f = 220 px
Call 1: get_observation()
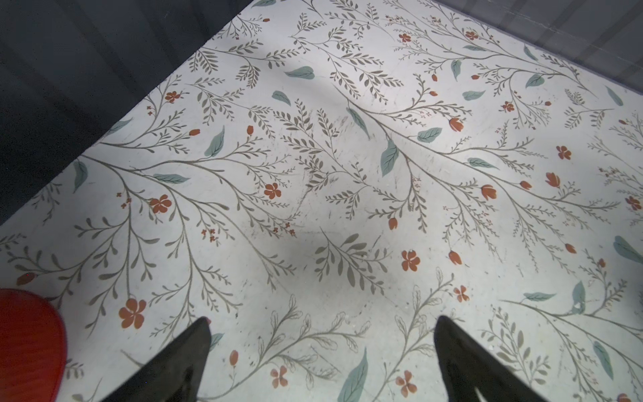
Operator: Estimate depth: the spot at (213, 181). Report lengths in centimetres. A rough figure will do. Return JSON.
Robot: {"answer_cm": 20}
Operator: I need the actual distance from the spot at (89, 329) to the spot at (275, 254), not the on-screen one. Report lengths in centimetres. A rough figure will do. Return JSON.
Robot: {"answer_cm": 13}
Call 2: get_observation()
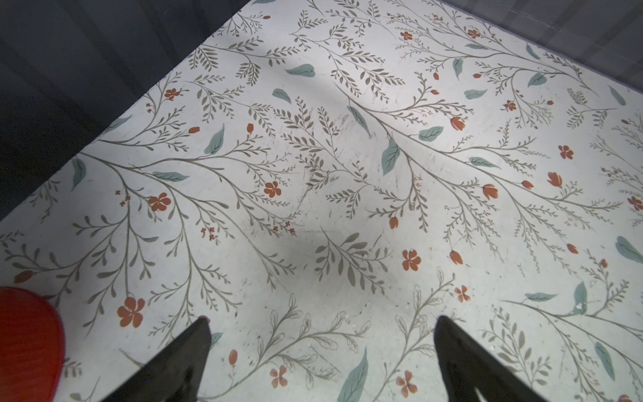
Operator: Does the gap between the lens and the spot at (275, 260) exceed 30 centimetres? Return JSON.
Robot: {"answer": false}
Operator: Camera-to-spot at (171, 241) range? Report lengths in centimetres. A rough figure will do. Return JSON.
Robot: {"answer_cm": 17}
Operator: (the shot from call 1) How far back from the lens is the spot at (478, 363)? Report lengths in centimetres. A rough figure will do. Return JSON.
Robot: {"answer_cm": 7}
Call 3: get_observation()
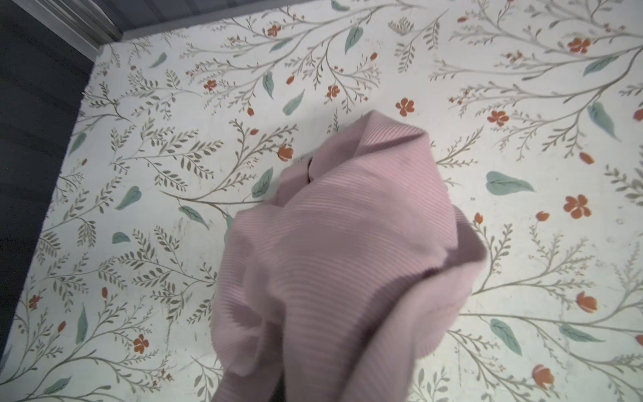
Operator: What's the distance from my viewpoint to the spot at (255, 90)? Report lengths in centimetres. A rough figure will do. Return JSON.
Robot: {"answer_cm": 24}
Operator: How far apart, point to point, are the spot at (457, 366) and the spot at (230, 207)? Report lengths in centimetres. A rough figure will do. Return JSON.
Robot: {"answer_cm": 21}
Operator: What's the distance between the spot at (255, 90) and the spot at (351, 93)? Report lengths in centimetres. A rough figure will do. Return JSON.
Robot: {"answer_cm": 10}
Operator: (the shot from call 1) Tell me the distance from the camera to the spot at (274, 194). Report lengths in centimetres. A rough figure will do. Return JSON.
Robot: {"answer_cm": 20}
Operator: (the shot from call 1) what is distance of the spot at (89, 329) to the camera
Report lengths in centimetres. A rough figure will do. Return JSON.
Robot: {"answer_cm": 15}
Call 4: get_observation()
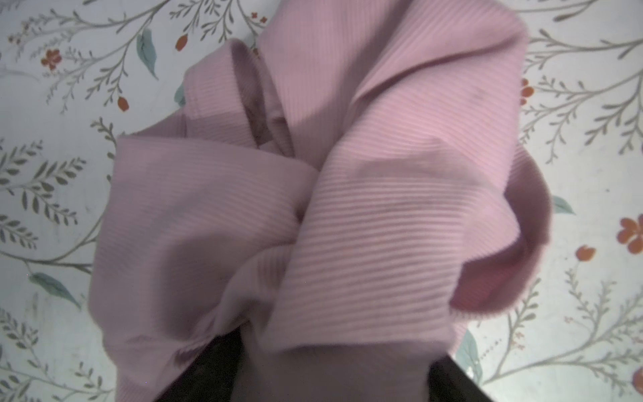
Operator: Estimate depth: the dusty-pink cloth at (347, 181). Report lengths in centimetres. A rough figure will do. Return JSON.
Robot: {"answer_cm": 6}
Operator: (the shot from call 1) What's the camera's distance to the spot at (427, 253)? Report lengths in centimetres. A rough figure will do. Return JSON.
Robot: {"answer_cm": 19}
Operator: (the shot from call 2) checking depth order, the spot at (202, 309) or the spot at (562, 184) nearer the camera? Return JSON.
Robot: {"answer": "spot at (202, 309)"}
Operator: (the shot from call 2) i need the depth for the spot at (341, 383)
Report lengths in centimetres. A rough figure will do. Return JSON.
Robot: {"answer_cm": 15}
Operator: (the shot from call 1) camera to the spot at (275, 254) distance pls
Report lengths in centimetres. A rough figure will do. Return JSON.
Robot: {"answer_cm": 18}
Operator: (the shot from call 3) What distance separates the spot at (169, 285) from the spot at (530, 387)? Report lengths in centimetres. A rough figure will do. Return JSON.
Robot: {"answer_cm": 28}
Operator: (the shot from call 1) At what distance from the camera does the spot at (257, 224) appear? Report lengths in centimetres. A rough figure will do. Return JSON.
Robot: {"answer_cm": 19}
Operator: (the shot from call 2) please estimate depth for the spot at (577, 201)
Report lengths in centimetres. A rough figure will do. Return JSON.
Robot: {"answer_cm": 22}
